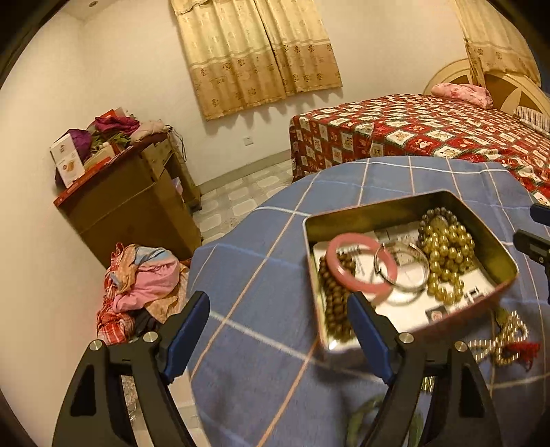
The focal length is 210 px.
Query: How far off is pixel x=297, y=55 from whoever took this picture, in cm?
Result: around 154.0 cm
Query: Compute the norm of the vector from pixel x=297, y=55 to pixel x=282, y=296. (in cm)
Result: around 232.3 cm
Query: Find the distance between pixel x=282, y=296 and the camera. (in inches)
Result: around 8.3 in
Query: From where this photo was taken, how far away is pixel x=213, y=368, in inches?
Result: around 6.3 in
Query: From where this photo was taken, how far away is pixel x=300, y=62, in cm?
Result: around 159.3 cm
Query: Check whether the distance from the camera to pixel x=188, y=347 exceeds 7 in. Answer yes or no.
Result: no
